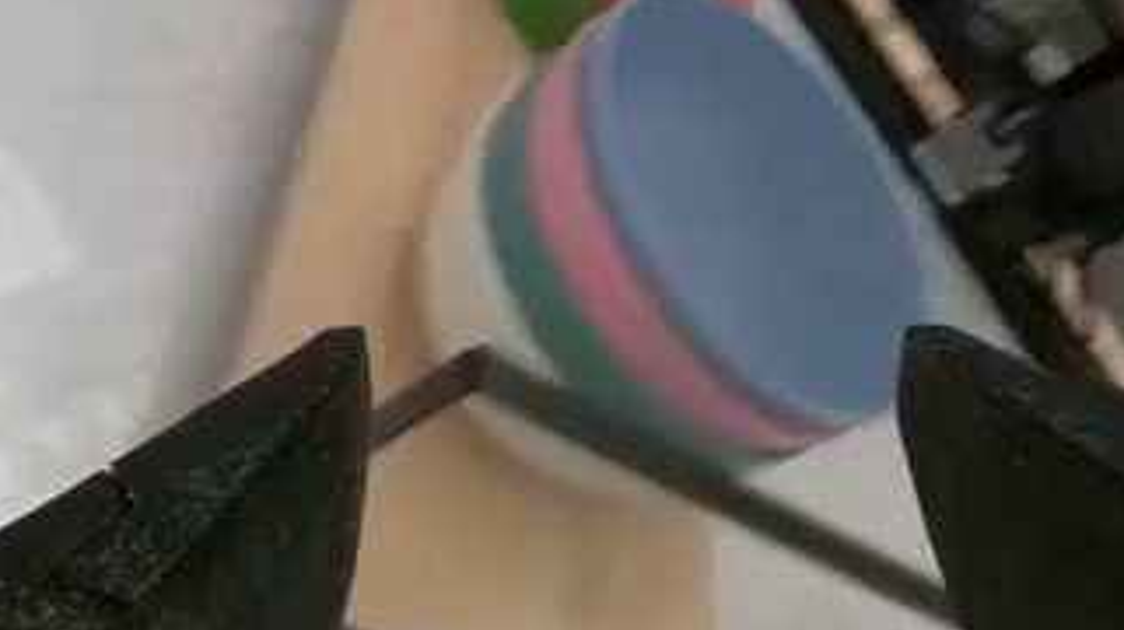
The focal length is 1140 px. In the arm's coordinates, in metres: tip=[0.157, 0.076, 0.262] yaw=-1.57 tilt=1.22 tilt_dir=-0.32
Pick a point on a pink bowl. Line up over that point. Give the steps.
Pink bowl: at (614, 299)
Where the gripper would land: below the image
Gap right in the image ≈ 0.102 m
Gap up in the image ≈ 0.122 m
Image right, in the arm's axes = (cos(yaw), sin(yaw)) = (cos(-1.57), sin(-1.57)) = (0.001, -1.000)
Image up, in the arm's axes = (-sin(yaw), cos(yaw)) = (1.000, 0.001)
Move = gap right * image right + gap up * image up = 0.102 * (0.001, -1.000) + 0.122 * (1.000, 0.001) = (0.122, -0.102) m
Target = tip + move = (0.157, 0.076) + (0.122, -0.102) = (0.279, -0.026) m
Distance to move = sqrt(0.122^2 + (-0.102)^2) = 0.159 m
Already lined up (within 0.02 m)? 0.159 >= 0.02, so no
